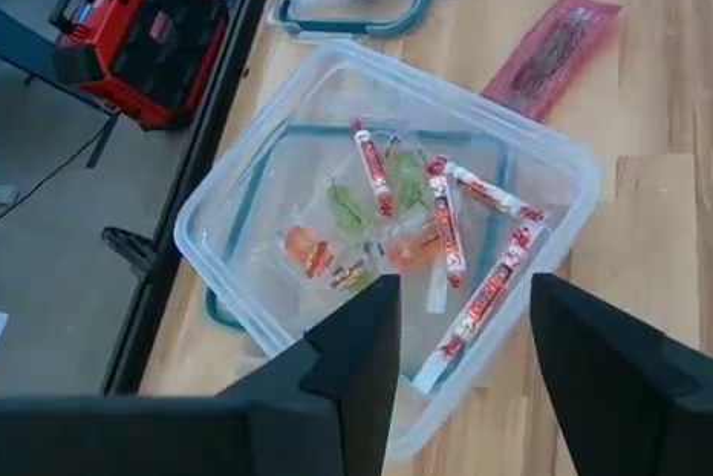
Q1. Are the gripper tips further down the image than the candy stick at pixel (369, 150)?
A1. Yes.

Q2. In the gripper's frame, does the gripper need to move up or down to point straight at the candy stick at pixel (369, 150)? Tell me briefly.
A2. The gripper should go down.

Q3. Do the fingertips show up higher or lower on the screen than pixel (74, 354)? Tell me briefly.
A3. In the 2D image, the fingertips appear higher than pixel (74, 354).

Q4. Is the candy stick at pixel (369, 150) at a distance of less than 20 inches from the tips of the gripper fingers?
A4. yes

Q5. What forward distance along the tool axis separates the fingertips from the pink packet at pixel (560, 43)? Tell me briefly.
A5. Around 12 inches to go.

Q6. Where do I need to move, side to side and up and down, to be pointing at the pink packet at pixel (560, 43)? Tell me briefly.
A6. 4 inches right and 2 inches up, then it's aligned.

